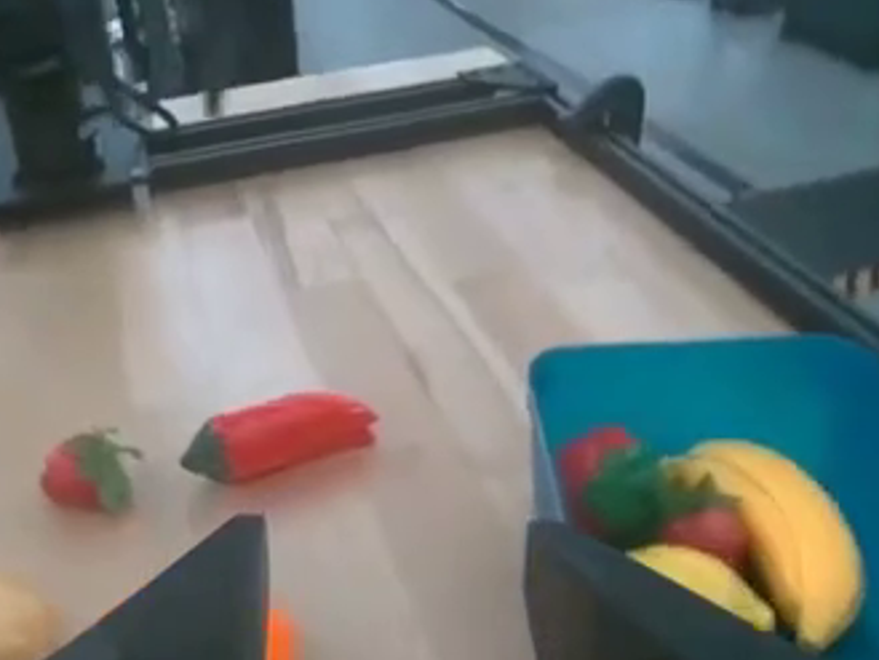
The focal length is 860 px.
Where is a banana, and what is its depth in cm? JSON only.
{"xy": [797, 530], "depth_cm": 30.1}
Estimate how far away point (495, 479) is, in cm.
37.7
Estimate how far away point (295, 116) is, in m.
0.677
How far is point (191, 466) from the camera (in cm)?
37.8
